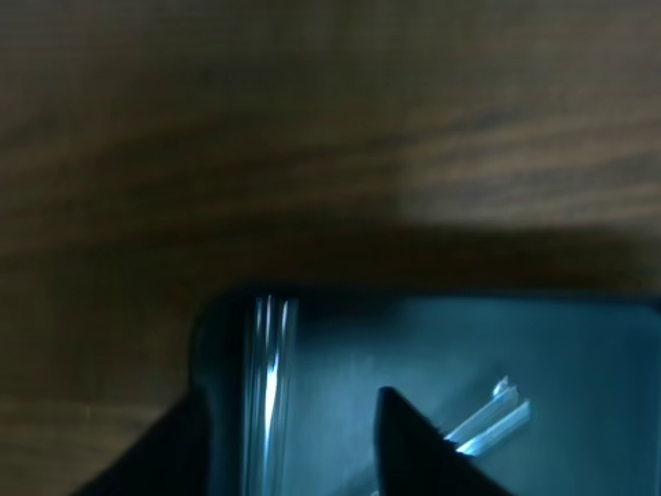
the point at x=467, y=161 camera range ... 18.7 cm
the point at x=369, y=128 camera range ... 18.6 cm
the point at x=523, y=270 camera range ... 18.7 cm
the point at x=22, y=48 camera range ... 18.1 cm
the point at x=562, y=25 camera range ... 18.8 cm
the point at x=641, y=61 camera range ... 18.9 cm
camera range to the point at x=442, y=19 ... 18.7 cm
